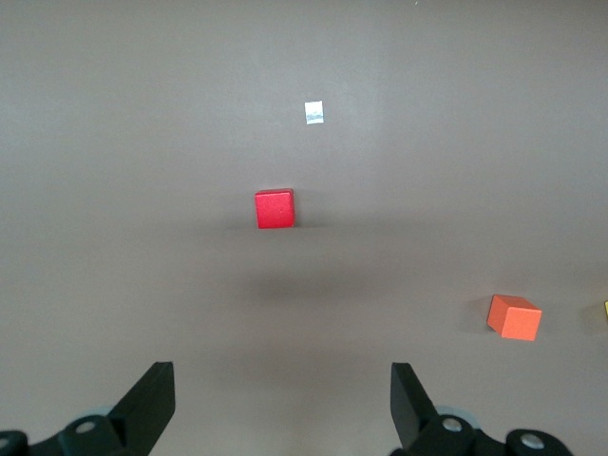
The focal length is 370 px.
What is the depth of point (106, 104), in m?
0.518
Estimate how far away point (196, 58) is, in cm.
50.3
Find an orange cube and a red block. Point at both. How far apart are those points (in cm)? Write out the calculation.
Orange cube: pixel (514, 317), depth ~ 52.9 cm
Red block: pixel (275, 209), depth ~ 50.3 cm
Offset across the image ~ 37.6 cm
Depth offset = 52.9 - 50.3 = 2.6 cm
Total distance = sqrt(offset across the image**2 + depth offset**2) = sqrt(37.6**2 + 2.6**2) = 37.7 cm
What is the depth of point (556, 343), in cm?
58.7
